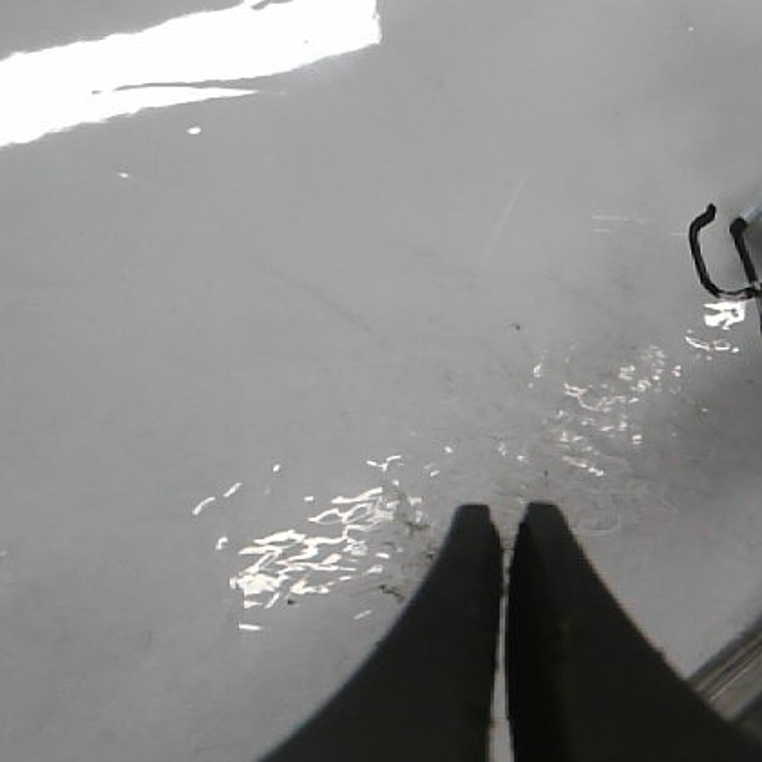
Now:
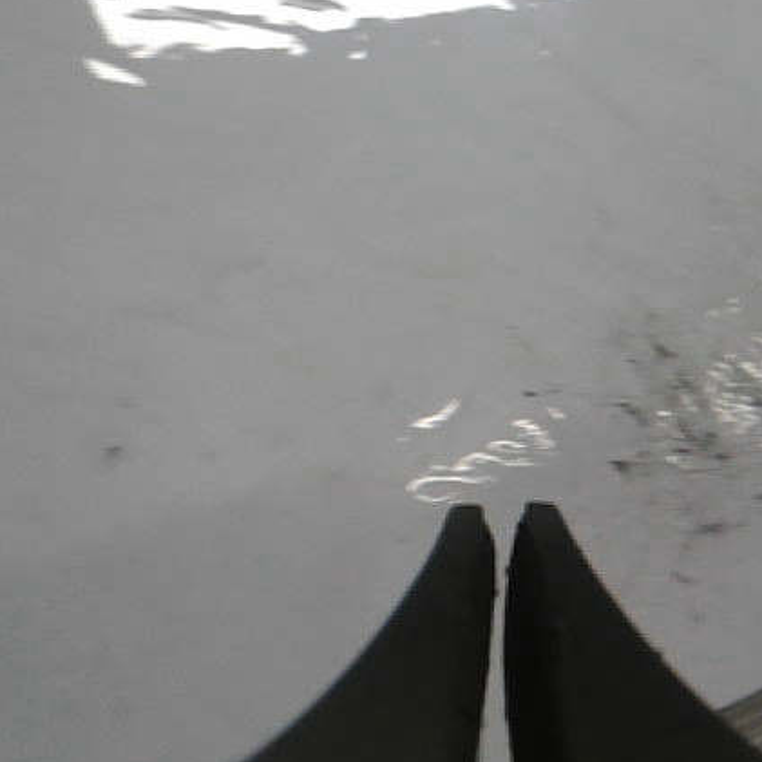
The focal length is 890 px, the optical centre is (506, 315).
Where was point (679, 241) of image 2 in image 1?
[418, 420]
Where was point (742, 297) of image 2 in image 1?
[482, 456]
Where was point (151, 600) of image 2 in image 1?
out of view
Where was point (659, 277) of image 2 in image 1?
[404, 457]
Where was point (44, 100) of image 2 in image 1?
out of view
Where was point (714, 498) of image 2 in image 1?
hidden
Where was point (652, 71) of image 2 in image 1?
[375, 271]
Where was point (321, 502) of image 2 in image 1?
[105, 748]
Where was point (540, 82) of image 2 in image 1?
[271, 303]
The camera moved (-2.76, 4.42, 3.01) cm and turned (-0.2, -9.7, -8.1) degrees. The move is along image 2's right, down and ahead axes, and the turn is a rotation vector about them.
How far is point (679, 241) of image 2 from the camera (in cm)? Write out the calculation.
In image 1: (418, 420)
Lens distortion: small
Without the rotation = (418, 420) rotated by (0.2, 9.7, 8.1) degrees = (555, 414)
Shift in y = 414 - 241 = 173 px
Pixels from centre = 414 - 315 = 99 px
Depth = (focal length * move down - pixels from centre * move ahead) / shift = (890 * 4.42 - 99 * 3.01) / 173 = (3933.8 - 297.99) / 173 = 3635.81 / 173 = 21.0 cm
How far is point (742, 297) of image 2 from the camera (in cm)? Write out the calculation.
In image 1: (482, 456)
Lens distortion: small
Without the rotation = (482, 456) rotated by (0.2, 9.7, 8.1) degrees = (613, 460)
Shift in y = 460 - 297 = 163 px
Pixels from centre = 460 - 315 = 145 px
Depth = (focal length * move down - pixels from centre * move ahead) / shift = (890 * 4.42 - 145 * 3.01) / 163 = (3933.8 - 436.45) / 163 = 3497.35 / 163 = 21.5 cm
